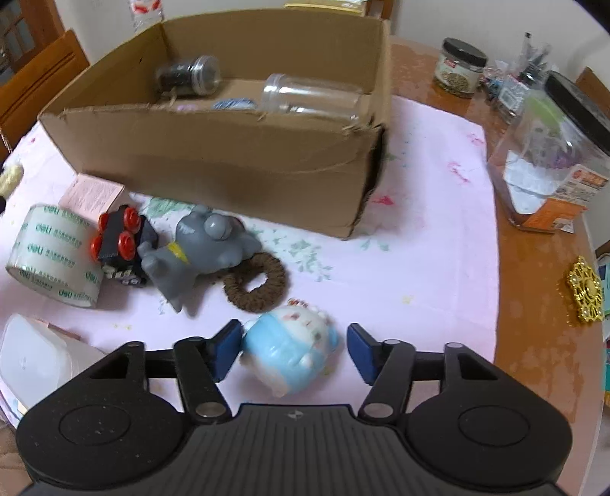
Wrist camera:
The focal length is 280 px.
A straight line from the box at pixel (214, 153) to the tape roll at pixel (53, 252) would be 12.1 centimeters long.
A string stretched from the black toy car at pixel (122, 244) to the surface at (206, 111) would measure 9.7 centimeters.
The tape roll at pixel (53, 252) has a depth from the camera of 13.0 centimeters.
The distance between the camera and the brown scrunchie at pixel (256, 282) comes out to 19.4 centimeters.
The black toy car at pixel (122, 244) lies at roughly 15.6 centimeters from the camera.
